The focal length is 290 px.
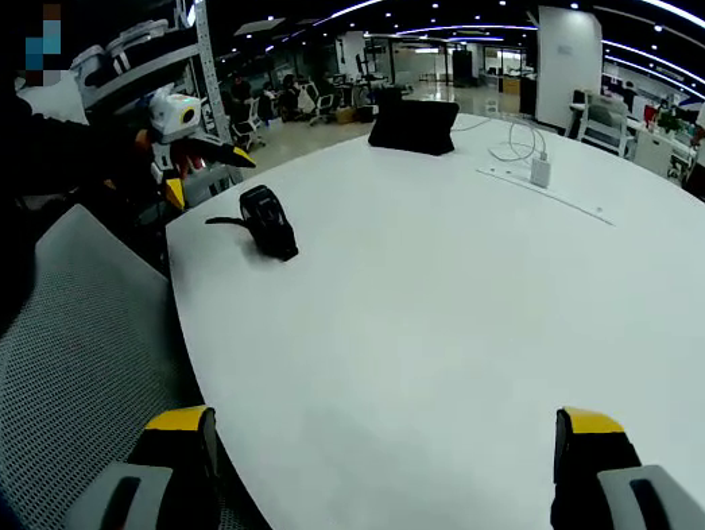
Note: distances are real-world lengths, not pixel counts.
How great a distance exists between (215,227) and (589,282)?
608 millimetres

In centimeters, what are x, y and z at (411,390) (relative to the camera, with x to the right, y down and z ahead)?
(4.6, 10.0, 20.8)

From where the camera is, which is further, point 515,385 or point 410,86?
point 410,86

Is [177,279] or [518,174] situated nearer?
[177,279]

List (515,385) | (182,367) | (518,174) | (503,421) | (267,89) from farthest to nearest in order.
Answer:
1. (267,89)
2. (518,174)
3. (182,367)
4. (515,385)
5. (503,421)

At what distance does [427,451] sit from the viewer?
0.166 metres

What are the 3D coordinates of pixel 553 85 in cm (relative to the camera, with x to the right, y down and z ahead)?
(341.1, -325.6, 335.8)

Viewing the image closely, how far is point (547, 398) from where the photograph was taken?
17.1 centimetres

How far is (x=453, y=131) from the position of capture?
80.4 centimetres

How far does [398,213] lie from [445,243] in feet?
0.336

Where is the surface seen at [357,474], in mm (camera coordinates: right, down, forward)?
(1, 146, 162)

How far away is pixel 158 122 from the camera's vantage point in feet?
1.006

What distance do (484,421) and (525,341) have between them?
87mm

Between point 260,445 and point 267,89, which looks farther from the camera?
point 267,89

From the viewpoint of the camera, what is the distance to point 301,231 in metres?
0.429

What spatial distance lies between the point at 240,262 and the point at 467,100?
218.97 inches

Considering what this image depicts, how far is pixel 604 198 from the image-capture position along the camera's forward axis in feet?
1.295

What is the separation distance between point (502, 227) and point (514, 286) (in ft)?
0.396

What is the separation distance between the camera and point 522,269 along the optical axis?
0.290 meters

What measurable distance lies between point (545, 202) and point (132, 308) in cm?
64.9

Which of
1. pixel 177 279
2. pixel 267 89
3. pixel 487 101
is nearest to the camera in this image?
pixel 177 279

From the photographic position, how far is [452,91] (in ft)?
15.263

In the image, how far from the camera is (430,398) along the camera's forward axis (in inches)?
7.85
